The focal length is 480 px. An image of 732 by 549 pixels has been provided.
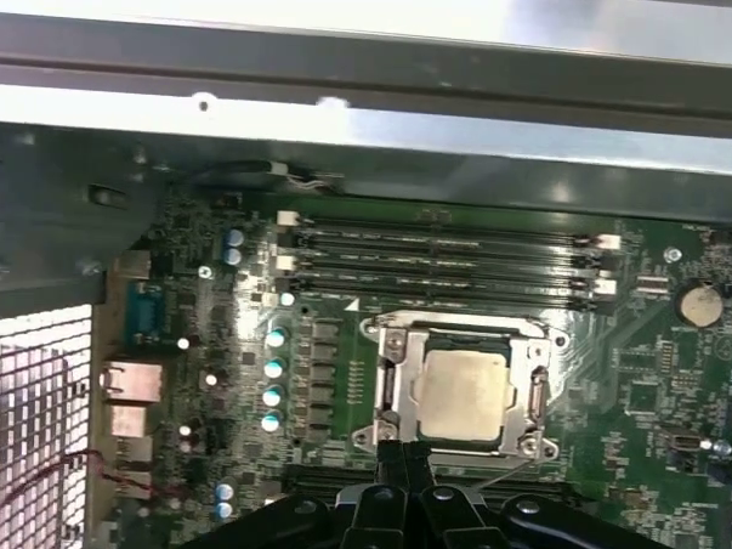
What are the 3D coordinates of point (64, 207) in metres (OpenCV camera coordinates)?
(-0.087, -0.019, 0.139)

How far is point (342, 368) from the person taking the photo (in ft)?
0.780

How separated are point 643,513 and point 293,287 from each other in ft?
0.690

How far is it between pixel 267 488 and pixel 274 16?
0.801 feet

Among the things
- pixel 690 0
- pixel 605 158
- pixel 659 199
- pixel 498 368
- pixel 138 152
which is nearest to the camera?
pixel 605 158

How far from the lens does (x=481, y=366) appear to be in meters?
0.229

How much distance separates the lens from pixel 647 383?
0.778ft

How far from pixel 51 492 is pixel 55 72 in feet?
0.550

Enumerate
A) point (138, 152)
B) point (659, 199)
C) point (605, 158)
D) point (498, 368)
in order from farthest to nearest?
point (498, 368)
point (659, 199)
point (138, 152)
point (605, 158)

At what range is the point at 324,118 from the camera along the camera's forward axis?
0.086m

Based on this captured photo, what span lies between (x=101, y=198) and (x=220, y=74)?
0.089 metres

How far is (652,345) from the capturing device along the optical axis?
236 mm

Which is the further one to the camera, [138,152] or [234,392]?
[234,392]

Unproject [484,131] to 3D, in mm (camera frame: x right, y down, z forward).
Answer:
(21, -26, 86)

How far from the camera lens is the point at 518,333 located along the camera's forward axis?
0.232 m

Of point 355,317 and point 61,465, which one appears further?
point 355,317

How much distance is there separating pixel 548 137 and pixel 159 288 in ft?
0.668

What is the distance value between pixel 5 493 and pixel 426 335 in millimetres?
171

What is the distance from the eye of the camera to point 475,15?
253 millimetres

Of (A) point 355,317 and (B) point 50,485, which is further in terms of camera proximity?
(A) point 355,317

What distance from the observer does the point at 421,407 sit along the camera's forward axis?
0.231 metres

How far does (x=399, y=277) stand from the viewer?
0.770 ft

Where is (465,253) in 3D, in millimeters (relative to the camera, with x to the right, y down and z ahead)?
(48, -10, 233)
